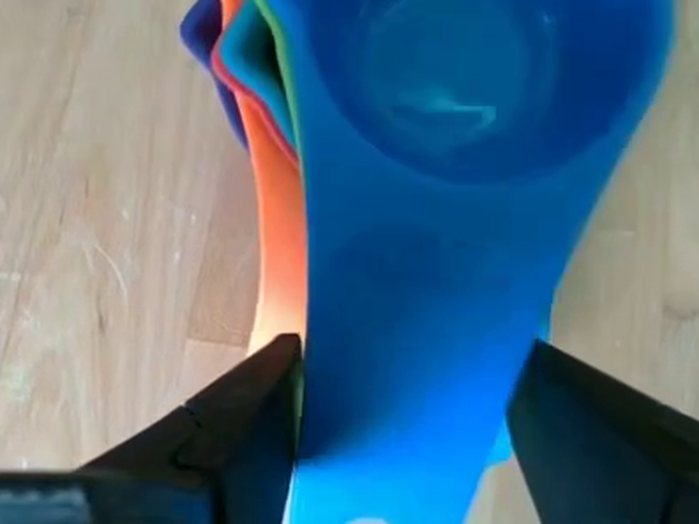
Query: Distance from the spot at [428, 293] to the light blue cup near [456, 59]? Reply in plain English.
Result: Looks like 4.5 centimeters.
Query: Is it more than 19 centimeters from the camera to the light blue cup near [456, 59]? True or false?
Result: false
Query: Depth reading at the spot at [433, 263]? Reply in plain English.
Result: I'd estimate 8.9 centimeters.
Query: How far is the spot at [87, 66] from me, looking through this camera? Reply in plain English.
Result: I'd say 16.2 centimeters.
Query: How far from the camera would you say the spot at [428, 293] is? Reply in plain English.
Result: Around 9.1 centimeters.
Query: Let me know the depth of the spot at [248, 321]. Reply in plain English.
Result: Close to 15.9 centimeters.
